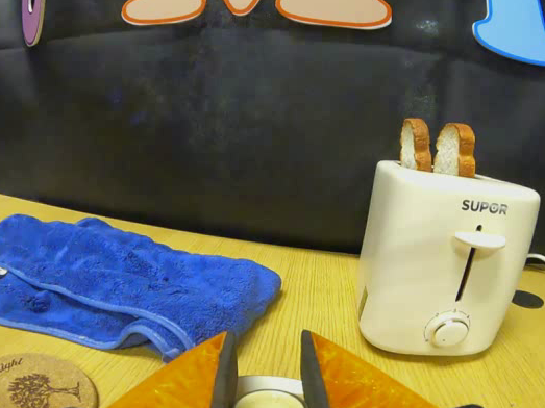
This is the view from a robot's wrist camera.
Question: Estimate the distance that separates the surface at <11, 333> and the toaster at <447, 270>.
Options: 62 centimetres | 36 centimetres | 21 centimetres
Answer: 36 centimetres

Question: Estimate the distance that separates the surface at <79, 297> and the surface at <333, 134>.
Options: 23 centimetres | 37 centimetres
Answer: 37 centimetres

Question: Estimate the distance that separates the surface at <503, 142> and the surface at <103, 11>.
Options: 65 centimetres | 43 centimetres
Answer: 65 centimetres

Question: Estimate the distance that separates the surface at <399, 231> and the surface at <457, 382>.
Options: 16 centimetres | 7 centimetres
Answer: 16 centimetres

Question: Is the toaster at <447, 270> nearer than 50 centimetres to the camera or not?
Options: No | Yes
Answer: Yes

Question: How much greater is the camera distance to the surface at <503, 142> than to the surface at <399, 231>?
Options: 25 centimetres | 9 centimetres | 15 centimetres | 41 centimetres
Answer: 15 centimetres

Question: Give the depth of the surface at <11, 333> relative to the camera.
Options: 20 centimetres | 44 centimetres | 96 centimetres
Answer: 20 centimetres

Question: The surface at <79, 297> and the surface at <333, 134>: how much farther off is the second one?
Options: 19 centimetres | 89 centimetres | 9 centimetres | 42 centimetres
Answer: 19 centimetres

